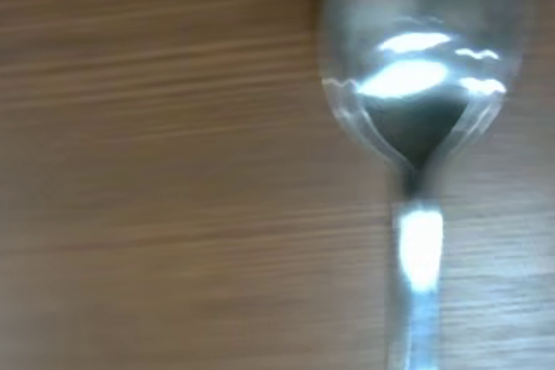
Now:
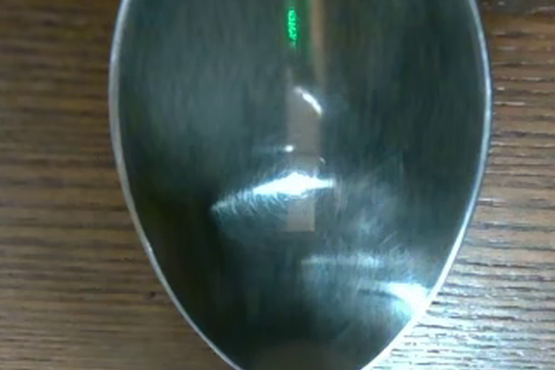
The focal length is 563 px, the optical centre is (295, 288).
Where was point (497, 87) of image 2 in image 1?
out of view
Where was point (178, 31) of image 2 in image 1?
out of view
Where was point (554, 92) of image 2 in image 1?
out of view
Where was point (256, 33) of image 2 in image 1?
out of view
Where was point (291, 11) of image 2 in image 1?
out of view
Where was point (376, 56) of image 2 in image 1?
out of view
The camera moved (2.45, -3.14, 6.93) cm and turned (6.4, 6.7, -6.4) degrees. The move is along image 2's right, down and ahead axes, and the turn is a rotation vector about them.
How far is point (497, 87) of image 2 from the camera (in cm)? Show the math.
Same point in image 1: out of view, so can't triangulate
Depth by eye ≈ 7.3 cm
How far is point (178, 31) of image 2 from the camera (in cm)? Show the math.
Same point in image 1: out of view, so can't triangulate
Depth by eye ≈ 6.7 cm
